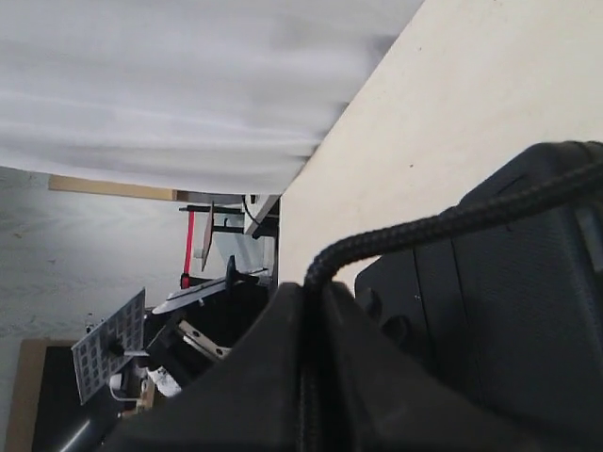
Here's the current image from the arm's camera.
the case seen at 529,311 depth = 0.19 m
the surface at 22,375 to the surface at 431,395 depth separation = 4.23 m
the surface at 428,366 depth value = 0.26 m
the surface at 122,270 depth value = 4.60 m
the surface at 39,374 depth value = 4.33 m
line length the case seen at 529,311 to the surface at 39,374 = 5.07 m
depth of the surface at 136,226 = 4.68 m
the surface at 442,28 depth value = 0.40 m
